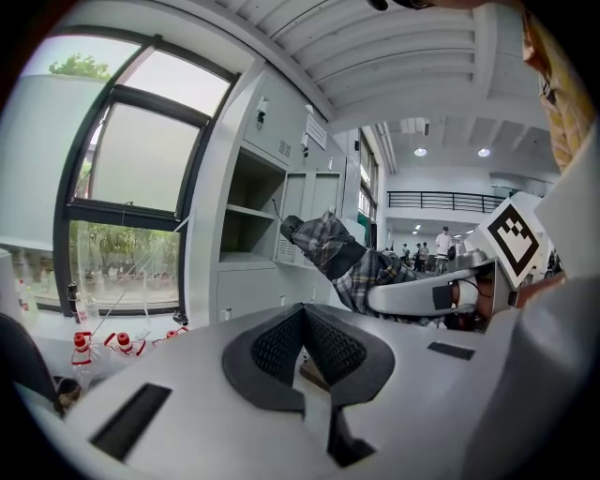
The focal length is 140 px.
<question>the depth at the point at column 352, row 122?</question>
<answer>The camera is 147.9 centimetres from the point at column 352, row 122.</answer>
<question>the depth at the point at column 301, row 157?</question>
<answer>The camera is 70.1 centimetres from the point at column 301, row 157.</answer>
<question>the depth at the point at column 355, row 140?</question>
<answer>The camera is 253.0 centimetres from the point at column 355, row 140.</answer>
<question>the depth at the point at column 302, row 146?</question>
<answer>The camera is 69.8 centimetres from the point at column 302, row 146.</answer>
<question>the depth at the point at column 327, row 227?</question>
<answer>The camera is 18.4 centimetres from the point at column 327, row 227.</answer>
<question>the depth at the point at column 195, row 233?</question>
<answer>The camera is 62.7 centimetres from the point at column 195, row 233.</answer>
